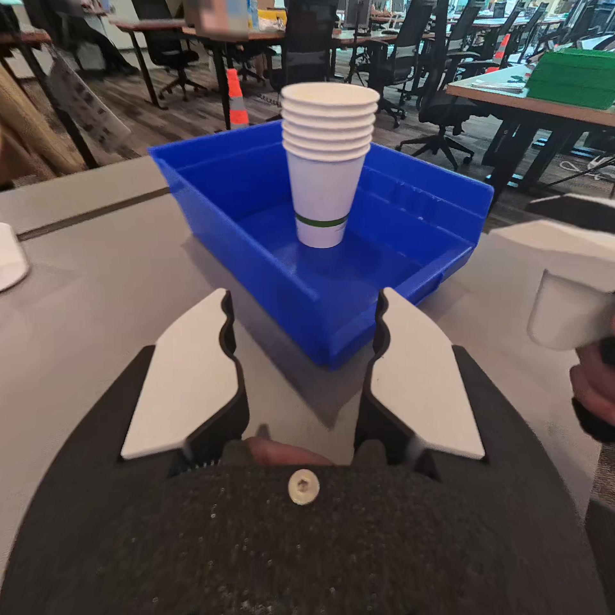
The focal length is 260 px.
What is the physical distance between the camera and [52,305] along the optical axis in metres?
0.27

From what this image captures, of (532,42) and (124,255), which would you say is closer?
(124,255)

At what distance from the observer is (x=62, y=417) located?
0.20 m

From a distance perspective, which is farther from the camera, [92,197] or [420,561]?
[92,197]

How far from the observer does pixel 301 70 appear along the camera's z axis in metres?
2.27

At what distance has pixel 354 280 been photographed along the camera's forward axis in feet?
0.97

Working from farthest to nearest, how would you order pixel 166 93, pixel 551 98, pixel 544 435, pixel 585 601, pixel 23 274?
pixel 166 93, pixel 551 98, pixel 23 274, pixel 544 435, pixel 585 601

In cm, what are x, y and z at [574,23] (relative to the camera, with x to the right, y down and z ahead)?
(232.0, -246.8, 224.5)

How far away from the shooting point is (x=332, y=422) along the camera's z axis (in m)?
0.20

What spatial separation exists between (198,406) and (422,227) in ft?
0.96

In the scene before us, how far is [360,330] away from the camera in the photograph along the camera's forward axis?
7.45 inches

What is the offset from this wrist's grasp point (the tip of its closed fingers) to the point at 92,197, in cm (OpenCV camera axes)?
(-34.2, -16.6, 26.7)

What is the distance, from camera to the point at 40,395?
205 millimetres

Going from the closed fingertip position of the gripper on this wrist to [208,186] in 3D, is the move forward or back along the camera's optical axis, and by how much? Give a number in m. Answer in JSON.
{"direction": "forward", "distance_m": 0.187}

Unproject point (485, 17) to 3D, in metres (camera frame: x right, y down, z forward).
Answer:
(3.017, -4.932, 4.383)

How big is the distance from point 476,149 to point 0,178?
3535mm

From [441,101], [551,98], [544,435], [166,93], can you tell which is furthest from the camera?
[166,93]

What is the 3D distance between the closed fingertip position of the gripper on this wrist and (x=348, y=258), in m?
0.19

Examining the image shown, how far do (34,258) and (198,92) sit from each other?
5021mm

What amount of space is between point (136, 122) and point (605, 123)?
3.93m

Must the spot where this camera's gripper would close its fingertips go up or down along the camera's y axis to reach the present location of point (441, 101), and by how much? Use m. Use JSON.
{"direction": "up", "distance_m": 1.509}

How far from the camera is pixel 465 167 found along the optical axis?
7.441 ft

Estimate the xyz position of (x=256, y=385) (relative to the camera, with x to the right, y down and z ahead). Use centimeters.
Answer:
(-4.2, 6.5, 21.4)

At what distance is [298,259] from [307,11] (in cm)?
273.5

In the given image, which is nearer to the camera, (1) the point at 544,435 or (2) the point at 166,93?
(1) the point at 544,435

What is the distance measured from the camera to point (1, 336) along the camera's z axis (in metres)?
0.24

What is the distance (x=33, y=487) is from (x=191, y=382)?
0.637 ft
